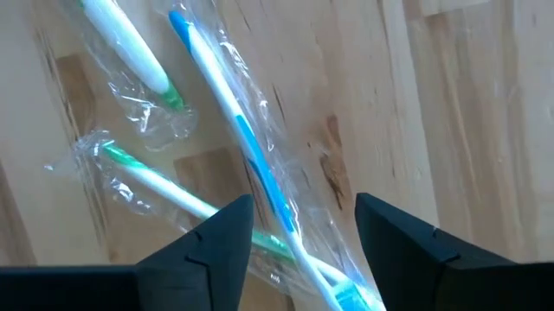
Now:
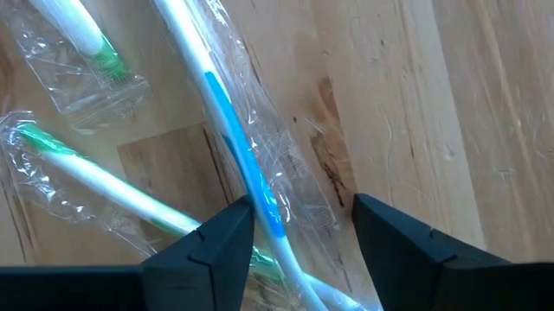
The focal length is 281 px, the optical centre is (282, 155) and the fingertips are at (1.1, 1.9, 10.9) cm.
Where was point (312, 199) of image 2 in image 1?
[316, 204]
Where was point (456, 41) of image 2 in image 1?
[429, 92]
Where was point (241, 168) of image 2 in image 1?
[263, 183]
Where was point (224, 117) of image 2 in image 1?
[250, 147]
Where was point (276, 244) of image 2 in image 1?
[289, 237]
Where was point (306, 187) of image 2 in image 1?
[312, 195]
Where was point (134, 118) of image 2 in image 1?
[188, 140]
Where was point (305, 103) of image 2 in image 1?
[317, 133]
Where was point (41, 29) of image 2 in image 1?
[125, 74]
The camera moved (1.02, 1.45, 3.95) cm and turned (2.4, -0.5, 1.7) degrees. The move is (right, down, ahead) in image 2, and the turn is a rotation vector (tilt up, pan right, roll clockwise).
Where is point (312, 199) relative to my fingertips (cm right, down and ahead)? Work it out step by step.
Same point in image 1: (316, 204)
Lens distortion: small
With the camera's turn undone = (316, 204) rotated by (-2.4, 0.5, -1.7) degrees = (320, 215)
Parallax in y = 215 − 199 = 16 px
Pixels from centre = 215 − 155 = 60 px
Depth = (focal length × move down − pixels from centre × move ahead) ÷ parallax = (281 × 1.45 − 60 × 3.95) ÷ 16 = (407.45 − 237) ÷ 16 = 170.45 ÷ 16 = 10.7 cm
Right of the camera = (x − centre x) × depth ÷ focal length = (312 − 282) × 10.7 ÷ 281 = 1.1 cm
Down from the camera = (y − centre y) × depth ÷ focal length = (199 − 155) × 10.7 ÷ 281 = 1.7 cm
From the fingertips = (right, down, depth) − fingertips = (1.1, 1.7, 10.7) − (1.1, 1.9, 10.9) = (0.0, -0.2, -0.2) cm
Between the fingers? yes
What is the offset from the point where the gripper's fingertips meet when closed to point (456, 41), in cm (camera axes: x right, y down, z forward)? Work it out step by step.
Same point in image 1: (429, 92)
Lens distortion: small
With the camera's turn undone = (429, 92) rotated by (-2.4, 0.5, -1.7) degrees = (429, 100)
Parallax in y = 100 − 41 = 59 px
Pixels from centre = 100 − 155 = -55 px
Depth = (focal length × move down − pixels from centre × move ahead) ÷ parallax = (281 × 1.45 − (-55) × 3.95) ÷ 59 = (407.45 − (-217.25)) ÷ 59 = 624.7 ÷ 59 = 10.6 cm
Right of the camera = (x − centre x) × depth ÷ focal length = (456 − 282) × 10.6 ÷ 281 = 6.6 cm
Down from the camera = (y − centre y) × depth ÷ focal length = (41 − 155) × 10.6 ÷ 281 = -4.3 cm
From the fingertips = (right, down, depth) − fingertips = (6.6, -4.3, 10.6) − (1.1, 1.9, 10.9) = (5.5, -6.2, -0.3) cm
Between the fingers? no
